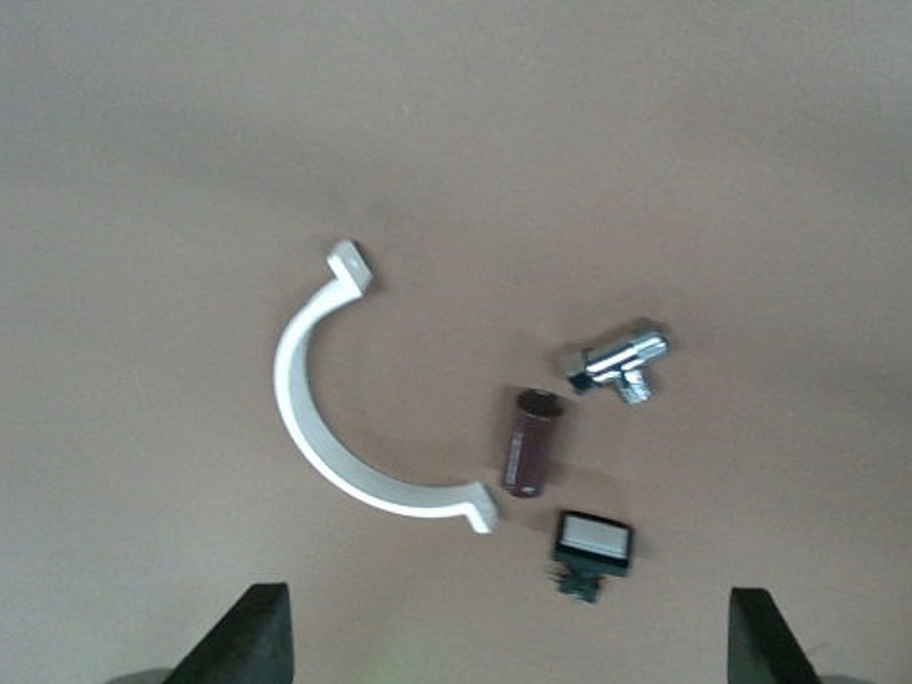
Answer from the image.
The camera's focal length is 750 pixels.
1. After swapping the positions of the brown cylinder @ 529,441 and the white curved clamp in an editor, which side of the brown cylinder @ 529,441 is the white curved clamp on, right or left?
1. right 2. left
1
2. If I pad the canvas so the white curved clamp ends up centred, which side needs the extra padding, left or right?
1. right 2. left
2
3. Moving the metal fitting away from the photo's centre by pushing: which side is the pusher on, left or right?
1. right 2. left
2
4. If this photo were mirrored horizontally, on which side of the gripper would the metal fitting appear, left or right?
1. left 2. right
1
